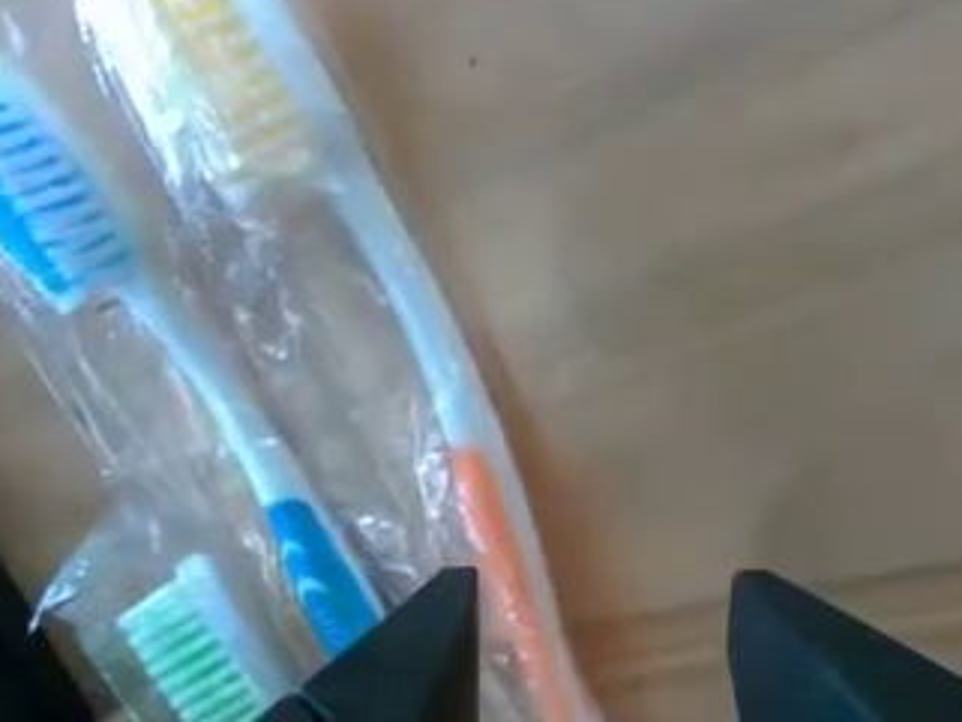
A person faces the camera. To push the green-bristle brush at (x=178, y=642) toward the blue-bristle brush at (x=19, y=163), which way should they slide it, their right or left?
right
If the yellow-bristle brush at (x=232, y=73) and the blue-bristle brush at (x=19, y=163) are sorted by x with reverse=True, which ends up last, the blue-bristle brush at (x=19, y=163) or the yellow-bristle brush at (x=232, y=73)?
the blue-bristle brush
